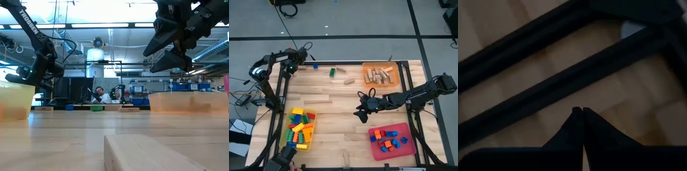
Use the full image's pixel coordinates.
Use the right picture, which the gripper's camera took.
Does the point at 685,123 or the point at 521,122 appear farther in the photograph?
the point at 521,122

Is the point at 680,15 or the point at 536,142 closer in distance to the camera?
the point at 680,15

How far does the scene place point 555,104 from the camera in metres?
0.15

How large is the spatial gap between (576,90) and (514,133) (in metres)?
0.08

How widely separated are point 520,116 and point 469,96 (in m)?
0.07

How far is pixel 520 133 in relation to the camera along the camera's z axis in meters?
0.15

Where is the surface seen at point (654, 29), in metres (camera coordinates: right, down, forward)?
(0.064, -0.044, 0.122)

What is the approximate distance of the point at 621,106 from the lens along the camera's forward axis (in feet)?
0.47

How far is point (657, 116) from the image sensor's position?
0.12 meters

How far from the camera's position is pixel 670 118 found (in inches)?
4.77

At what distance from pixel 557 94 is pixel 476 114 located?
0.09m

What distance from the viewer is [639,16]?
0.402 ft

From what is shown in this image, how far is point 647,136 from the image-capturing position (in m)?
0.14

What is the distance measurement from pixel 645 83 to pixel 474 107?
0.17 metres

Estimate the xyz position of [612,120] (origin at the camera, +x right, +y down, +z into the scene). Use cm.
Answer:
(3.7, 3.2, 14.1)

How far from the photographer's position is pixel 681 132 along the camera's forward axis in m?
0.12
